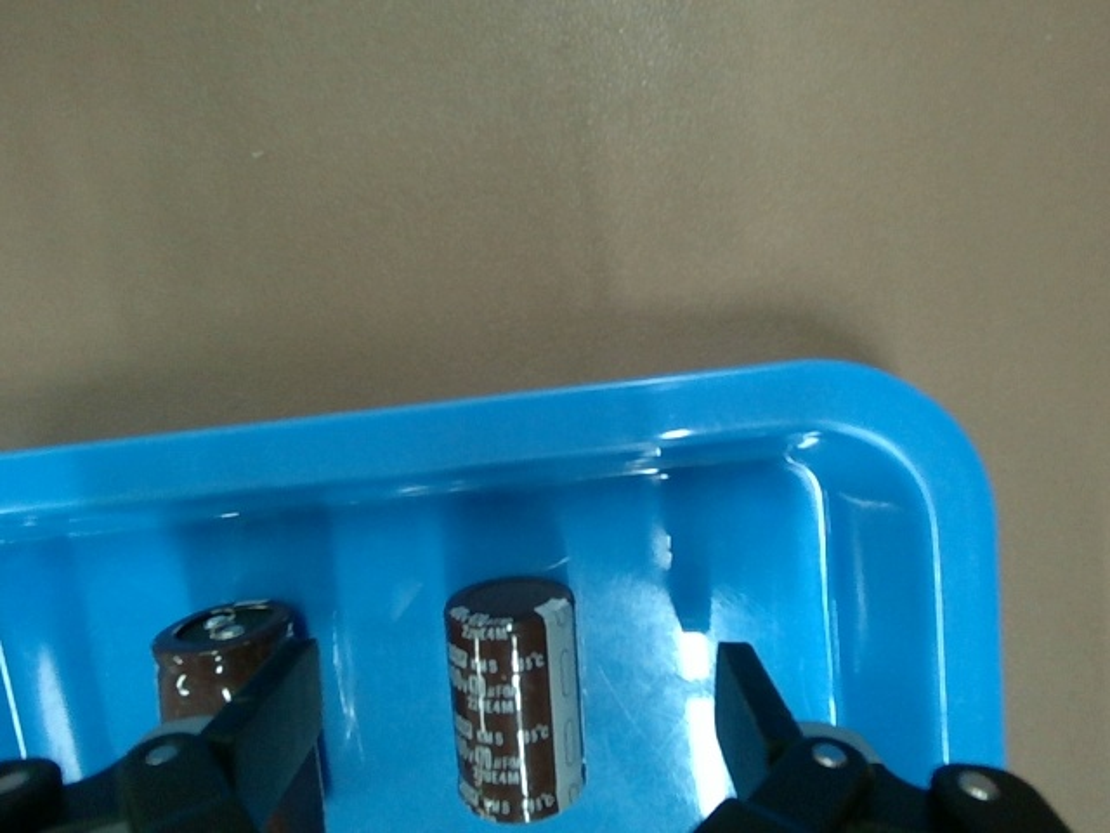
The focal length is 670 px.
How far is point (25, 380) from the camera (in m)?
0.168
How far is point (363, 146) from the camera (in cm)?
15.8
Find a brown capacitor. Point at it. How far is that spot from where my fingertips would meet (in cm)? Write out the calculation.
Where the fingertips would meet: at (518, 678), depth ~ 16.4 cm
Brown capacitor: at (515, 696), depth ~ 14.3 cm
Forward = object depth - fingertip depth = 14.3 - 16.4 = -2.1 cm
Right of the fingertips ~ 0.1 cm
Down from the fingertips ~ -0.4 cm
Distance = sqrt(forward**2 + right**2 + down**2) = sqrt((-2.1)**2 + 0.1**2 + (-0.4)**2) = 2.1 cm
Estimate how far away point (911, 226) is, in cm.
15.5
